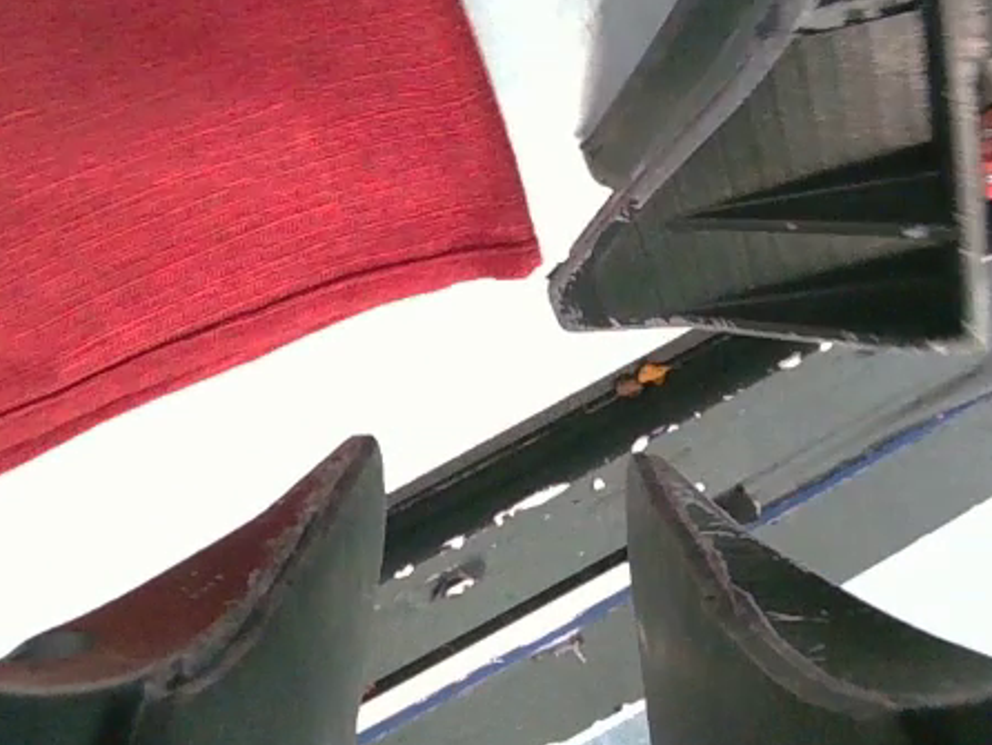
Q: Based on this wrist cam shot, is the red cloth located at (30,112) left of where the TCP is now?
A: yes
Q: In the approach direction, what's the distance between the fingertips and the red cloth (cm)? Number only.
A: 7.3
